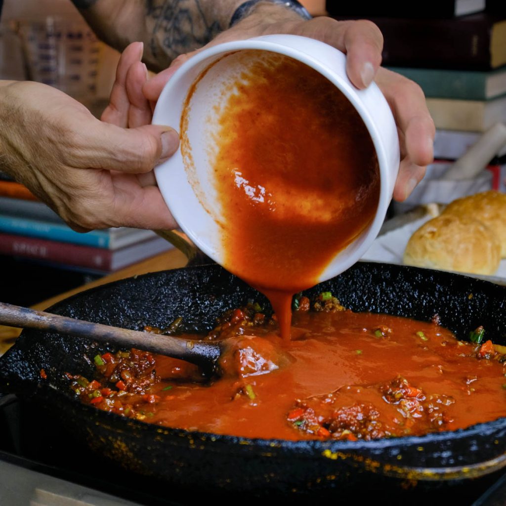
Of the spot at pixel [96, 303] and the bread roll located at [454, 245], which one is farther from the camera? Use a full sentence.
When the bread roll located at [454, 245] and the spot at pixel [96, 303] are compared by camera distance, the farther is the bread roll located at [454, 245].
The white ceramic bowl located at [201, 128] vs the spot at pixel [443, 160]: is the first one nearer the camera?
Yep
From this vantage point, how far off is the spot at pixel [182, 31] in centimetres? Use a full sentence.
The distance from the camera to the spot at pixel [182, 31] comes out to 84.1 cm.
How far does the spot at pixel [287, 402] lie from the point of view of this shot in centimetres? Use a full sentence.
In this image, the depth of the spot at pixel [287, 402] is roughly 57.6 cm.
Tell me how far it is between the spot at pixel [287, 402] and the white ceramic bowl located at [201, 128]. Measure in centimetres. Use a full sentence.
The vector from the spot at pixel [287, 402] to the white ceramic bowl located at [201, 128] has a length of 16.6 cm.
